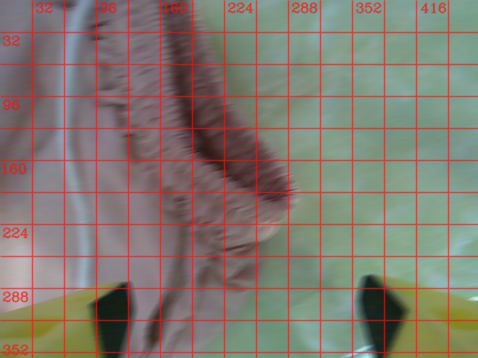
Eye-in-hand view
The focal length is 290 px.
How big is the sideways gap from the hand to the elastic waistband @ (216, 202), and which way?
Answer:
1.1 centimetres left
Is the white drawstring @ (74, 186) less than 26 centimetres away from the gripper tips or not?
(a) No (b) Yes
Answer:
b
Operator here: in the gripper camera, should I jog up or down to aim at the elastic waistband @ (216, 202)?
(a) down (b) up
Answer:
b
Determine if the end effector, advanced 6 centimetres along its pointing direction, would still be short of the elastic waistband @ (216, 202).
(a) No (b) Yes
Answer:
a
